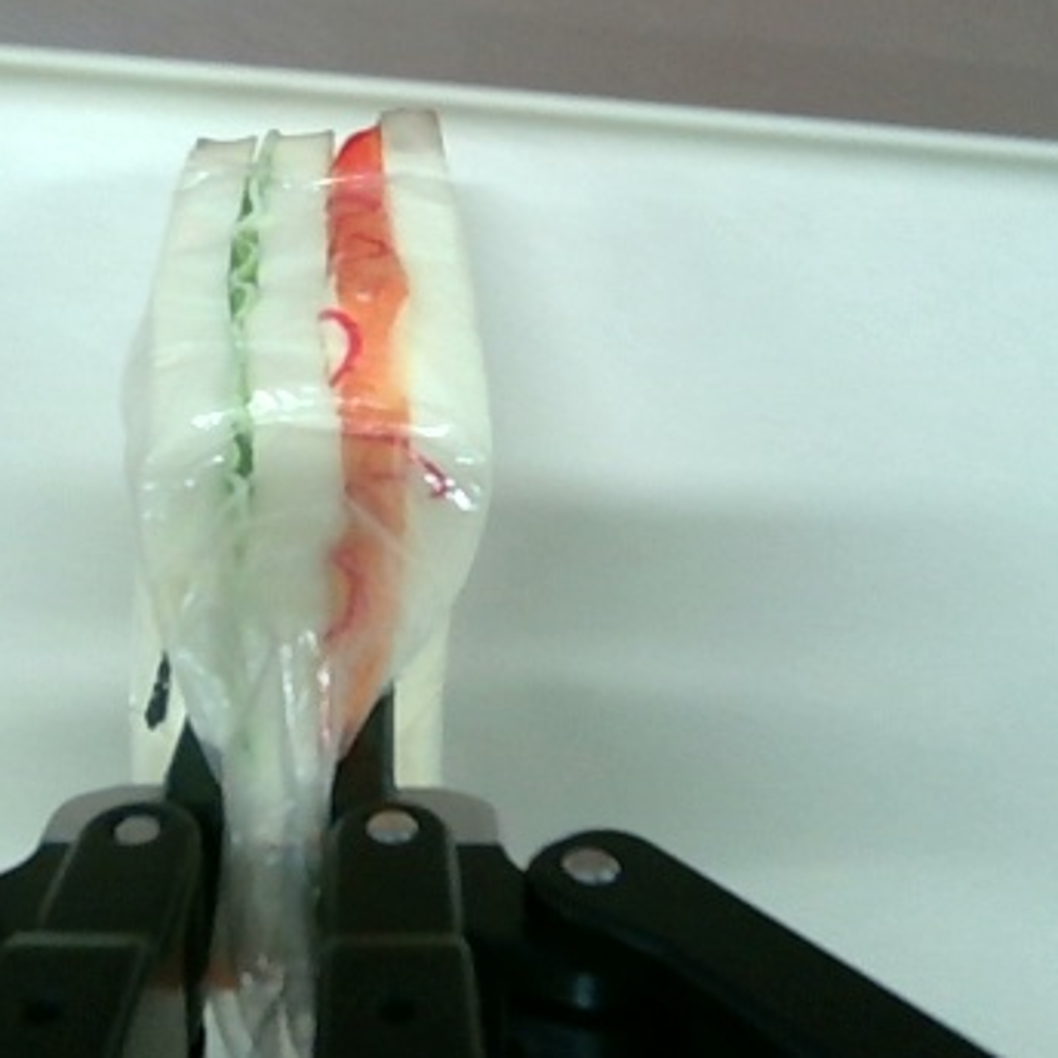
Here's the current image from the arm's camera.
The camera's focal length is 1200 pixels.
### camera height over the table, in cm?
roughly 27 cm

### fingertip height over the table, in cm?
roughly 11 cm

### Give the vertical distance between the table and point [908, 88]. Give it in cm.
roughly 0 cm

